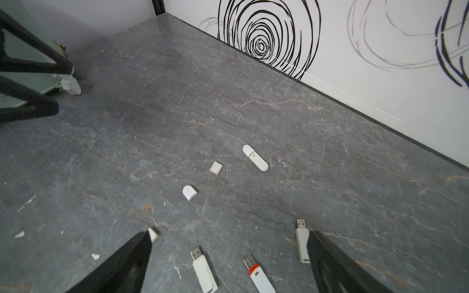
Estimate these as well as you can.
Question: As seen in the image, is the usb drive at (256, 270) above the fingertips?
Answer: Nope

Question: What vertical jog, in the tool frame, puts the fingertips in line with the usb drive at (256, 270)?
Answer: 0.152 m down

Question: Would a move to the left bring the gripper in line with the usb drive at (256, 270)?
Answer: Nope

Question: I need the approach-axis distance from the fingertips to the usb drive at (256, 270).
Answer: 0.066 m

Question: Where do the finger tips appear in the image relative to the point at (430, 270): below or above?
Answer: Above

